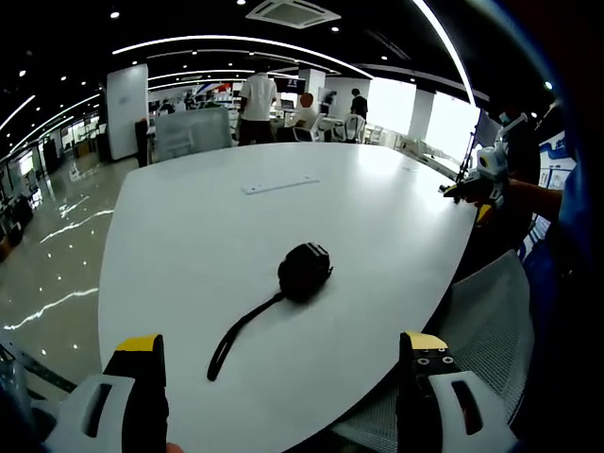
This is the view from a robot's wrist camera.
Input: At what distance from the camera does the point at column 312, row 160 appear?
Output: 94.2cm
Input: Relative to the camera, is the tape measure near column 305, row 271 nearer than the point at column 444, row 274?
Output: yes
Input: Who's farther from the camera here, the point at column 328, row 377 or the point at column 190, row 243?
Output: the point at column 190, row 243
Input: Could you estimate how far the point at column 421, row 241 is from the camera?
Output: 51.0cm
